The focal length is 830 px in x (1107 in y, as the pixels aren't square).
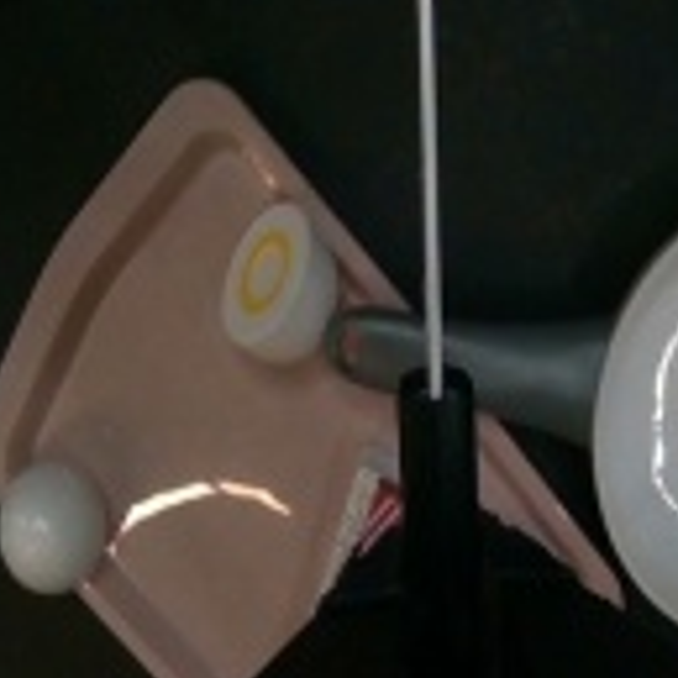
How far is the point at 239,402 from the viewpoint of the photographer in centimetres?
30.3

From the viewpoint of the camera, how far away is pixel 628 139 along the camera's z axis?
0.27m

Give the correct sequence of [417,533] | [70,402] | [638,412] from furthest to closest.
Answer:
[70,402] > [638,412] > [417,533]

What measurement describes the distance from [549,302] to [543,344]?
0.02 m

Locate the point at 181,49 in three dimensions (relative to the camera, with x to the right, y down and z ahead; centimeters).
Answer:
(-5.2, -7.1, 28.9)

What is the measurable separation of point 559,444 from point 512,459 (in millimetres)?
18

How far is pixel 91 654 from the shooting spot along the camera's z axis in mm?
331

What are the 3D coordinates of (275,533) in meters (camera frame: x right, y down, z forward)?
(-0.024, 0.055, 0.310)

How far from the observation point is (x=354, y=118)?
285mm

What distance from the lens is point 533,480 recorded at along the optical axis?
0.946ft

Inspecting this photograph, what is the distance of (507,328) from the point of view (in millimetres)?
266

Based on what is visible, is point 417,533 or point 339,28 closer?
point 417,533

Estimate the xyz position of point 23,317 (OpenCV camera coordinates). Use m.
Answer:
(-0.111, -0.005, 0.302)

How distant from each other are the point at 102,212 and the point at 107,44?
4.2 centimetres

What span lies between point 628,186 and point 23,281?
21.4 cm

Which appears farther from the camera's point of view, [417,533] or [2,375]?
[2,375]

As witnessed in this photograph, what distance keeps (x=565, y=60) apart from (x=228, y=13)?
0.11 meters

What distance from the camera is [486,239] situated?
0.28m

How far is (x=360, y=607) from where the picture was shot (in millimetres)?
105

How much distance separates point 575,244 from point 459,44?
0.06m

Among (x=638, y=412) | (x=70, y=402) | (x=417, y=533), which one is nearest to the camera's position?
(x=417, y=533)

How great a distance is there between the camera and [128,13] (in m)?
0.29

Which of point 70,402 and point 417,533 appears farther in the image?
point 70,402
